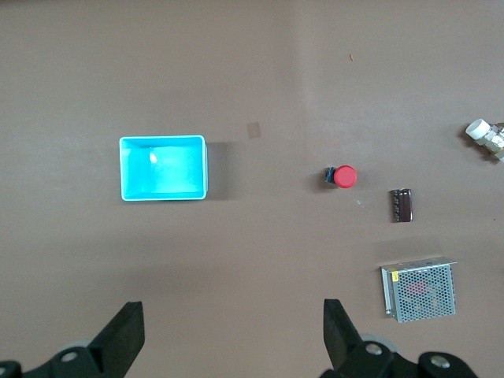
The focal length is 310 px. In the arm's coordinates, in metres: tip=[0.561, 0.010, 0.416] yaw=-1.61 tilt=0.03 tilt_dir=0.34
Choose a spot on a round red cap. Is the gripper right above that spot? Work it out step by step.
Round red cap: at (345, 175)
Where the gripper would land: (252, 211)
Offset right in the picture ≈ 0.157 m
Offset up in the picture ≈ 0.067 m
Picture right, in the arm's axes = (cos(yaw), sin(yaw)) = (cos(-1.61), sin(-1.61)) = (-0.039, -0.999)
Picture up, in the arm's axes = (-sin(yaw), cos(yaw)) = (0.999, -0.039)
Move = offset right × picture right + offset up × picture up = 0.157 × (-0.039, -0.999) + 0.067 × (0.999, -0.039) = (0.061, -0.159) m
New position = tip + move = (0.561, 0.010) + (0.061, -0.159) = (0.622, -0.149) m
Length of the move = √(0.061² + (-0.159)²) = 0.170 m
Lined up (within 0.02 m)? 0.170 ≥ 0.02, so no
